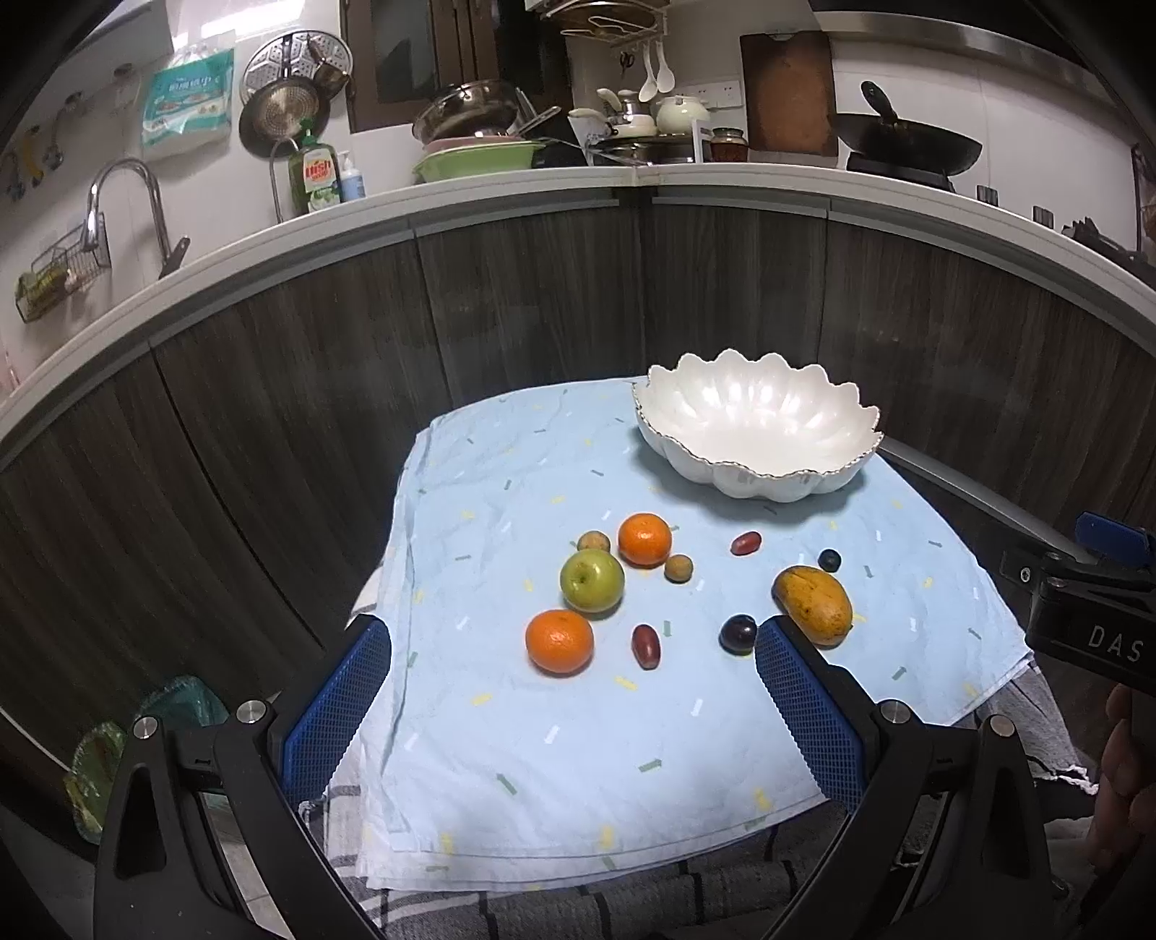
1. In a list sorted by decreasing x-coordinate, would an object exactly at the image centre come before or after the white scalloped bowl @ (759,427)?
after
2. If the camera pans left, will the yellow mango drift toward the middle of the frame?
no
3. If the green apple were pushed sideways until it fit snugly against the yellow mango, which way would it travel in the photo, left or right?
right
